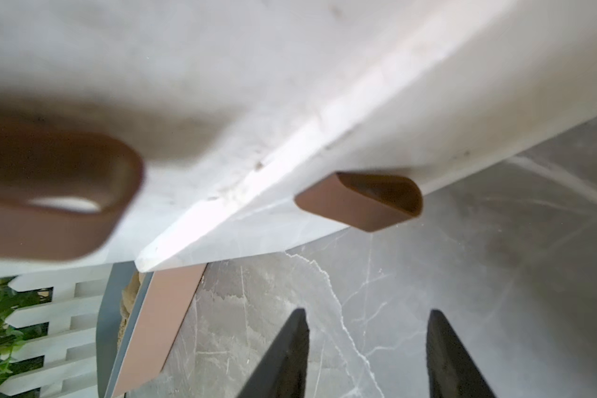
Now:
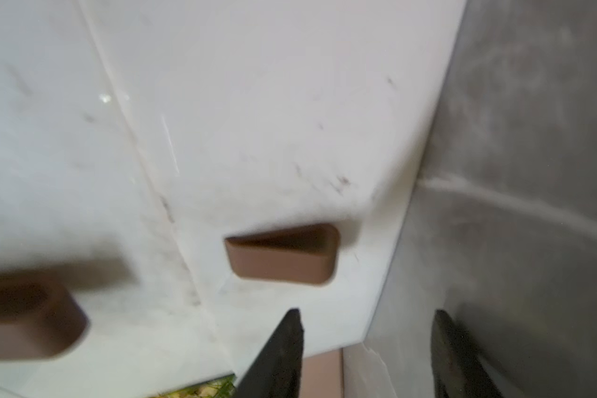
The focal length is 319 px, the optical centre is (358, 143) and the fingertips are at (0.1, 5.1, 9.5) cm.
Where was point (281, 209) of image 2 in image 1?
[405, 161]
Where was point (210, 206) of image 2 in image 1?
[371, 146]
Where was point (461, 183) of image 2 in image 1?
[569, 178]
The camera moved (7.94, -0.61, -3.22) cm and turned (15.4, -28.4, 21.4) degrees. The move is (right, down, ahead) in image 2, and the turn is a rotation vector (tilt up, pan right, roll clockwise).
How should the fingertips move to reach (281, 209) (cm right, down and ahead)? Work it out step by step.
Same point in image 1: (405, 161)
Lens distortion: small
Corrected for the turn = (405, 161) rotated by (-15.4, 28.4, -21.4) degrees = (625, 205)
Shift in x = 625 - 281 = 344 px
Pixels from centre = 625 - 358 = 267 px
Depth = (focal length * move right - pixels from centre * move ahead) / shift = (319 * 7.94 - 267 * (-3.22)) / 344 = (2532.86 - (-859.74)) / 344 = 3392.6 / 344 = 9.9 cm
Right of the camera = (x - centre x) * depth / focal length = (281 - 358) * 9.9 / 319 = -2.4 cm
Down from the camera = (y - centre y) * depth / focal length = (209 - 143) * 9.9 / 319 = 2.0 cm
From the fingertips = (right, down, depth) - fingertips = (-2.4, 2.0, 9.9) - (0.1, 5.1, 9.5) = (-2.5, -3.1, 0.4) cm
Would the fingertips close on that exact spot? no
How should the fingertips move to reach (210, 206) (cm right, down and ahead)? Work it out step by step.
Same point in image 1: (371, 146)
Lens distortion: small
Corrected for the turn = (371, 146) rotated by (-15.4, 28.4, -21.4) degrees = (567, 201)
Shift in x = 567 - 210 = 357 px
Pixels from centre = 567 - 358 = 209 px
Depth = (focal length * move right - pixels from centre * move ahead) / shift = (319 * 7.94 - 209 * (-3.22)) / 357 = (2532.86 - (-672.98)) / 357 = 3205.84 / 357 = 9.0 cm
Right of the camera ~ -4.2 cm
Down from the camera ~ 1.6 cm
From the fingertips = (right, down, depth) - fingertips = (-4.2, 1.6, 9.0) - (0.1, 5.1, 9.5) = (-4.3, -3.5, -0.5) cm
Would the fingertips close on that exact spot? no
